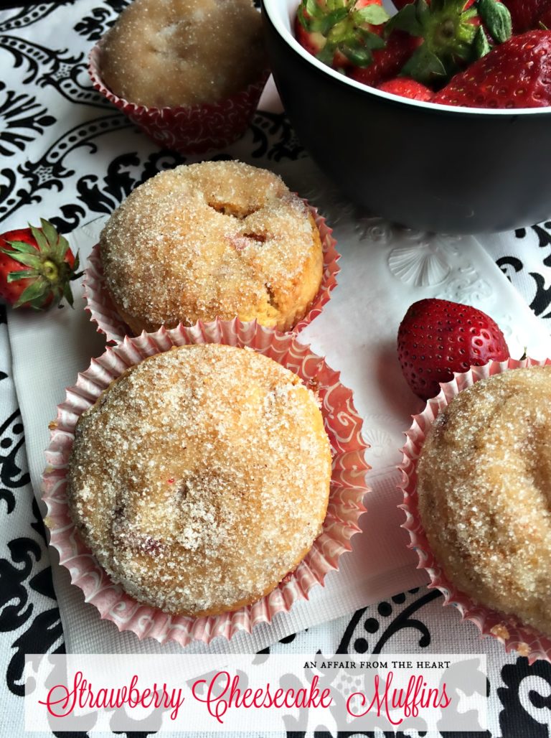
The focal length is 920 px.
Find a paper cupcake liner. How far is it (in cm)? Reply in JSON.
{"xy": [323, 543], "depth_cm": 20.7}
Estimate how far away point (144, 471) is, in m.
0.20
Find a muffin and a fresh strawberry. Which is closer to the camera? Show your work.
Muffin: at (200, 479), depth ≈ 19.5 cm
Fresh strawberry: at (445, 343), depth ≈ 21.9 cm
Comparison: 19.5 < 21.9
Closer: muffin
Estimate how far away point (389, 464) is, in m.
0.22
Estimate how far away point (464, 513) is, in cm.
19.1
